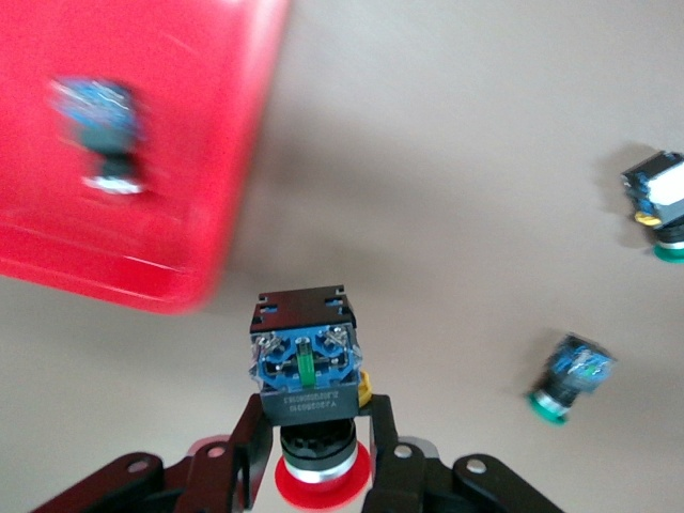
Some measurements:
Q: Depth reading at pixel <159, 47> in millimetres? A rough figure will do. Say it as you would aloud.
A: Two hundred sixty-two millimetres
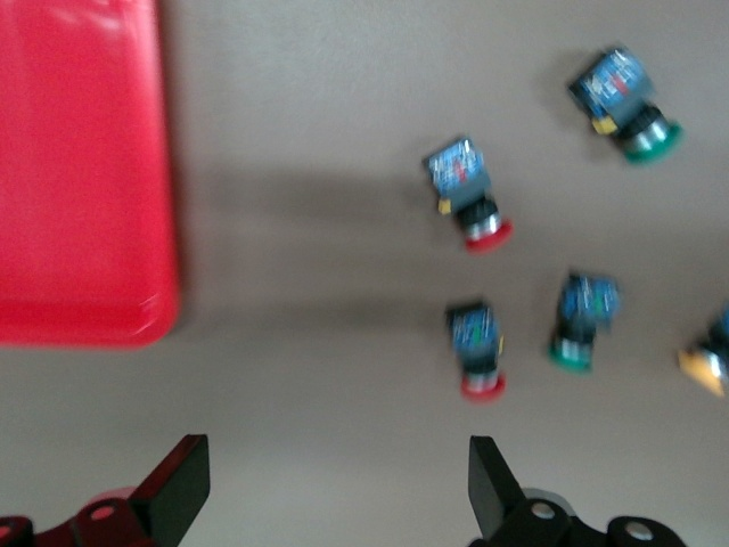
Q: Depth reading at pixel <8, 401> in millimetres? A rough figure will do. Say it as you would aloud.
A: Three hundred sixty-five millimetres
